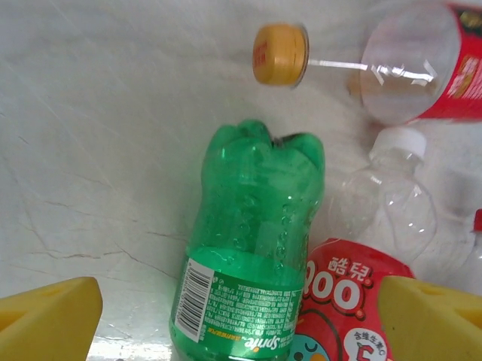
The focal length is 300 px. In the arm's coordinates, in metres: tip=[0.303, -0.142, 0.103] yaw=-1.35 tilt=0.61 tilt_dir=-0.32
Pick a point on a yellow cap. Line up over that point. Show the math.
Yellow cap: at (280, 52)
Going straight down, the gripper lands at: (212, 270)
Error right in the image: about 0.034 m
Error up in the image: about 0.099 m
Image right, in the arm's axes = (cos(yaw), sin(yaw)) = (cos(-1.35), sin(-1.35)) = (0.219, -0.976)
Image up, in the arm's axes = (-sin(yaw), cos(yaw)) = (0.976, 0.219)
Move = error right * image right + error up * image up = 0.034 * (0.219, -0.976) + 0.099 * (0.976, 0.219) = (0.104, -0.012) m
Goal = tip + move = (0.303, -0.142) + (0.104, -0.012) = (0.407, -0.154) m
Distance to move = sqrt(0.104^2 + (-0.012)^2) = 0.105 m
Lined up before the move (within 0.02 m)? 0.105 >= 0.02, so no
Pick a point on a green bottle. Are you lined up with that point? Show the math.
Green bottle: at (235, 312)
Going straight down, the gripper lands at: (212, 270)
Error right in the image: about 0.008 m
Error up in the image: about -0.016 m
Image right, in the arm's axes = (cos(yaw), sin(yaw)) = (cos(-1.35), sin(-1.35)) = (0.219, -0.976)
Image up, in the arm's axes = (-sin(yaw), cos(yaw)) = (0.976, 0.219)
Move = error right * image right + error up * image up = 0.008 * (0.219, -0.976) + (-0.016) * (0.976, 0.219) = (-0.014, -0.011) m
Goal = tip + move = (0.303, -0.142) + (-0.014, -0.011) = (0.289, -0.153) m
Distance to move = sqrt((-0.014)^2 + (-0.011)^2) = 0.018 m
Lined up (within 0.02 m)? 0.018 < 0.02, so yes
